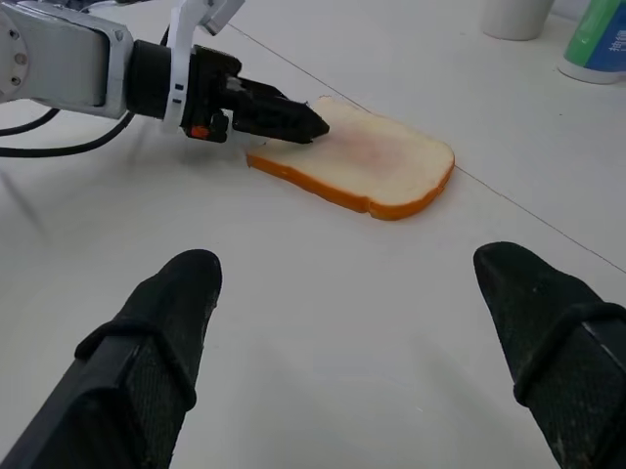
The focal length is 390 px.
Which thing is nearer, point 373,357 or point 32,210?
point 373,357

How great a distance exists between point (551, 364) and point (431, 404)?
11.0cm

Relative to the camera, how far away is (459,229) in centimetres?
25.3

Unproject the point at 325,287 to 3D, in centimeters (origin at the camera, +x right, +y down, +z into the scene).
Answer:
(0.9, 2.9, 22.0)

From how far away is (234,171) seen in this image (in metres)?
0.288

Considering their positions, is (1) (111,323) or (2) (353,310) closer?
(1) (111,323)

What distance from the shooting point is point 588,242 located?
0.247 metres

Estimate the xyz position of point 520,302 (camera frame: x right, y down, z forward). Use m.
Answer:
(0.044, 0.014, 0.081)

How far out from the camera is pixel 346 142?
12.05 inches

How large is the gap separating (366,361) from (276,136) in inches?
6.90

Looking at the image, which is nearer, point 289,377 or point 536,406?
point 536,406

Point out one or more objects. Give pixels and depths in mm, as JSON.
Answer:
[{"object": "bread slice", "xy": [377, 161], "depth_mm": 290}]

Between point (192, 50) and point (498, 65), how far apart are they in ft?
1.114

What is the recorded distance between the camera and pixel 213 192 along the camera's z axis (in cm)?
27.2

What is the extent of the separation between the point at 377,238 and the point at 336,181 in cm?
5.2

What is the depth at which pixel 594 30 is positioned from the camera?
36.9 centimetres

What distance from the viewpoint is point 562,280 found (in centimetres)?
7.7

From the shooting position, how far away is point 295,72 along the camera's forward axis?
400 millimetres
